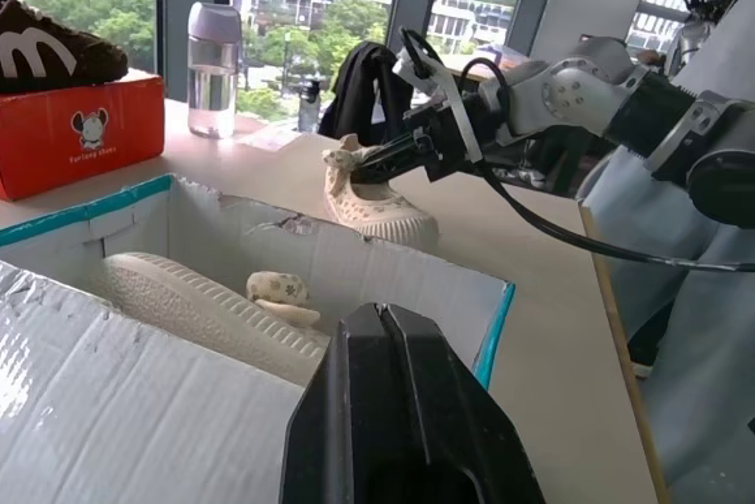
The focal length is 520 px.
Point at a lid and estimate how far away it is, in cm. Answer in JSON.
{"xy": [215, 22], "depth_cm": 60.9}
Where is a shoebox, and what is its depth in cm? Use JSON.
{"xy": [16, 146], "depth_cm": 41.5}
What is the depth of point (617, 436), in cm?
29.8
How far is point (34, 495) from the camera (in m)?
0.138
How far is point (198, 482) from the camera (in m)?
0.135
